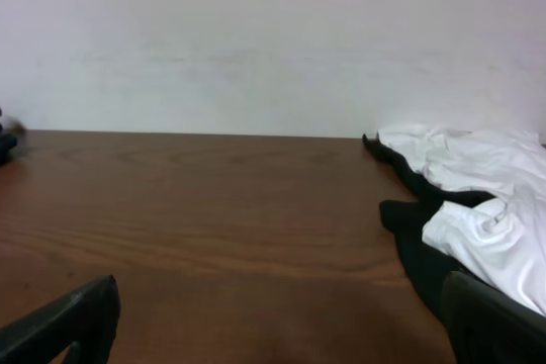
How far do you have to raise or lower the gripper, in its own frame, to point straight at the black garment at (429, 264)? You'd move 14.2 cm down.
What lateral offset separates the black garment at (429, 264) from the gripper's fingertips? Estimate: 15.2 cm to the right.
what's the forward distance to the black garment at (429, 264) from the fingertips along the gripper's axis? 19.3 cm along the approach axis.
